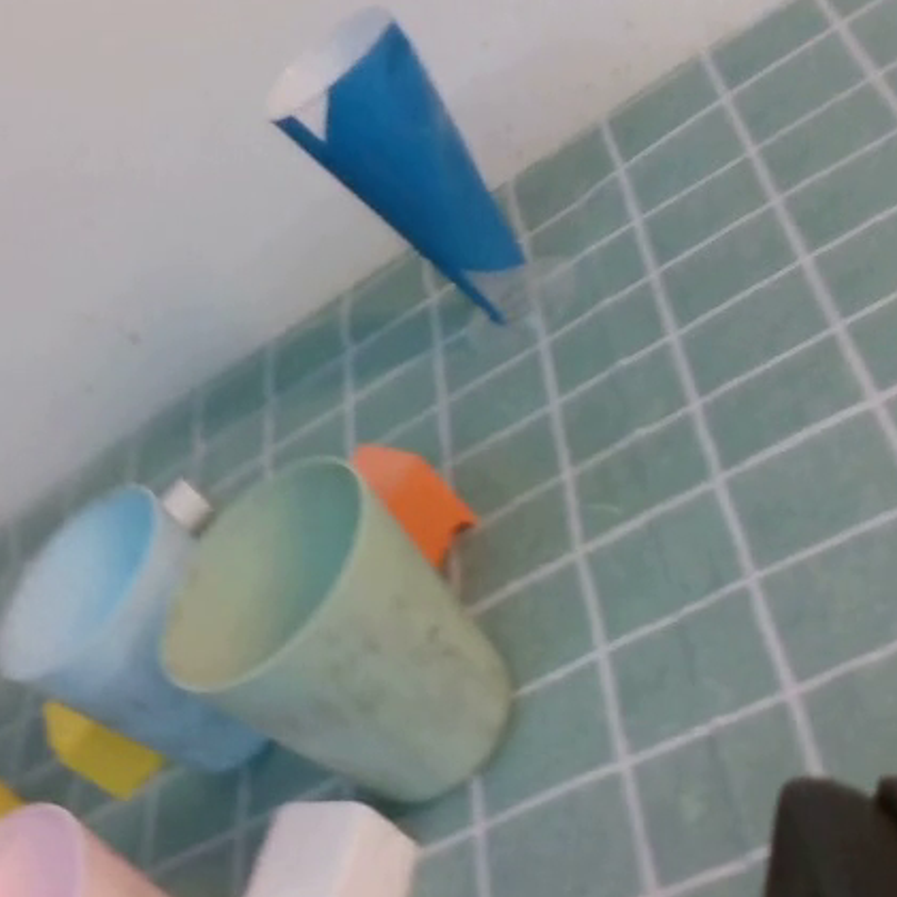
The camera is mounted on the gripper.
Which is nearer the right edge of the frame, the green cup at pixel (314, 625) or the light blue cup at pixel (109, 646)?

the green cup

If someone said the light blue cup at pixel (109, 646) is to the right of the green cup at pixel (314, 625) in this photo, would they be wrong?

yes

